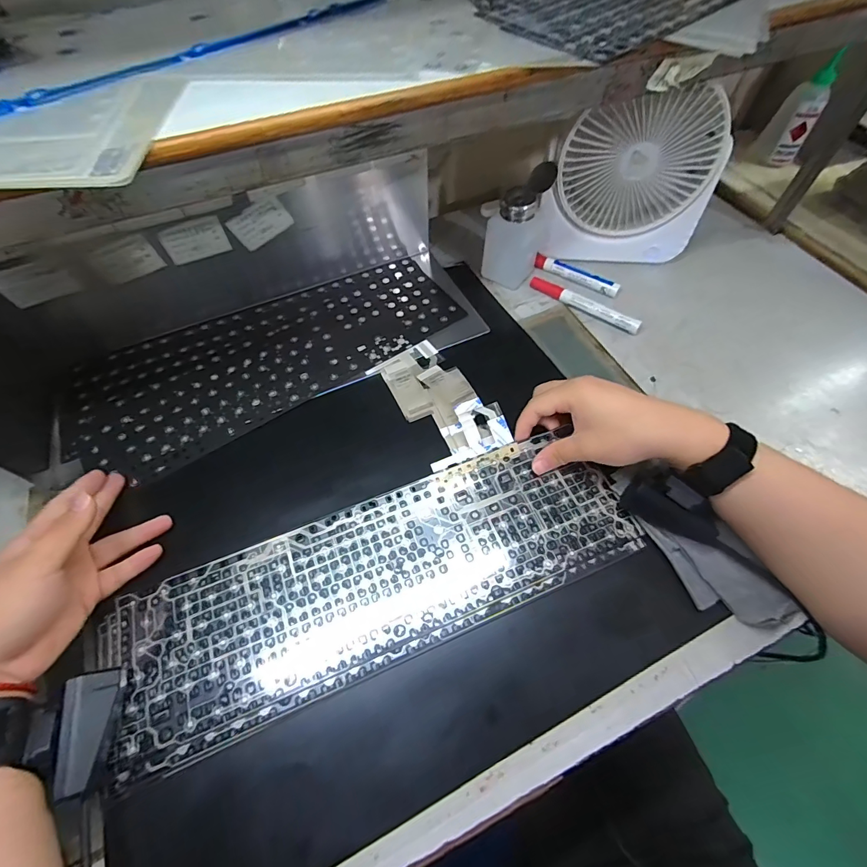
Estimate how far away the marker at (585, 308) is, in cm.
49.8
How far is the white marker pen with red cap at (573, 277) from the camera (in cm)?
52.1
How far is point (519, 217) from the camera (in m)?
0.467
